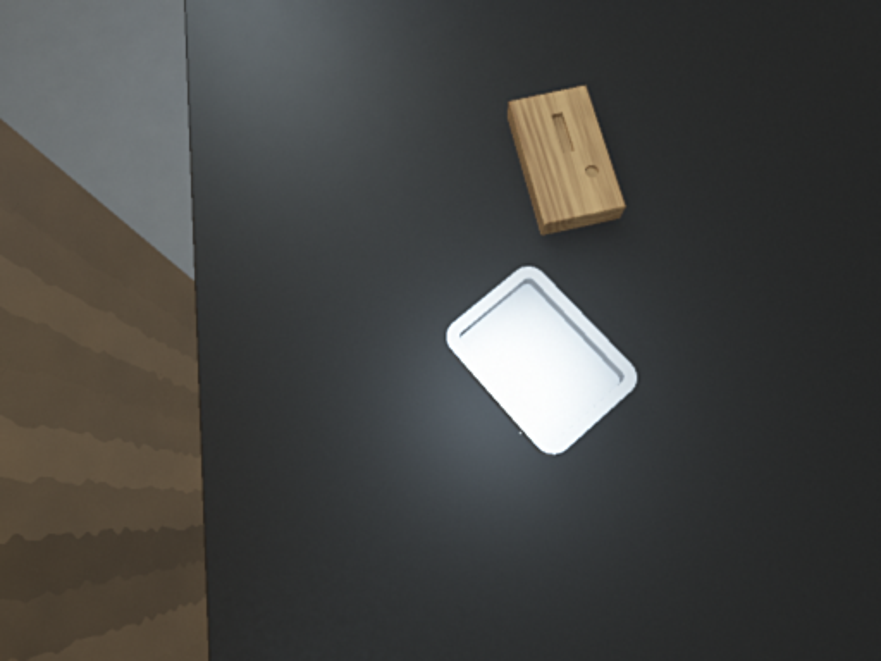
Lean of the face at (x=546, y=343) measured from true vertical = 90 deg
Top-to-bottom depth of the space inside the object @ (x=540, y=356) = 1.1 cm
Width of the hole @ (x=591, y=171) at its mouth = 0.8 cm
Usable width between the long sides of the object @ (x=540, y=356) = 5.4 cm
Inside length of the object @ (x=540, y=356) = 7.6 cm
